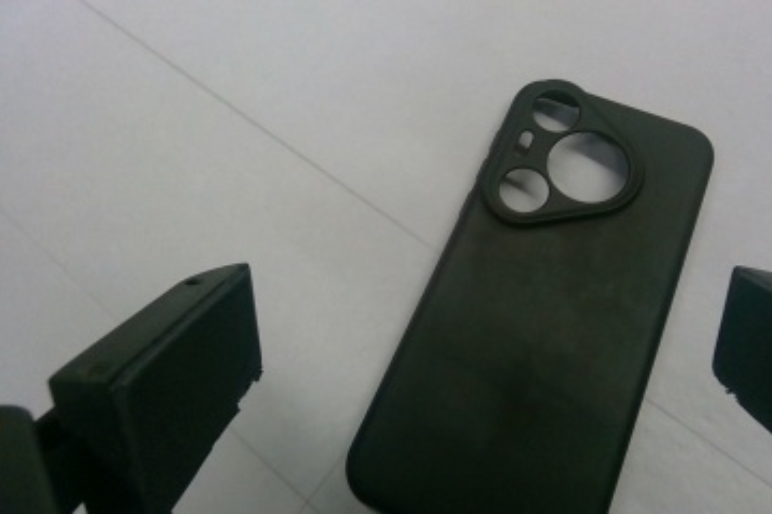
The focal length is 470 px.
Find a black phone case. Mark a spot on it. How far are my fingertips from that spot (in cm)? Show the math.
Where the fingertips would meet: at (477, 283), depth ≈ 11.2 cm
Black phone case: at (496, 429), depth ≈ 14.5 cm
Forward = object depth - fingertip depth = 14.5 - 11.2 = 3.3 cm
Right of the fingertips ≈ 0.8 cm
Down from the fingertips ≈ 4.7 cm
Distance = √(forward² + right² + down²) = √(3.3² + 0.8² + 4.7²) = 5.8 cm
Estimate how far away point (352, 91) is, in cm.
19.9
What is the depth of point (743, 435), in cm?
14.8
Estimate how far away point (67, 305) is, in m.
0.176
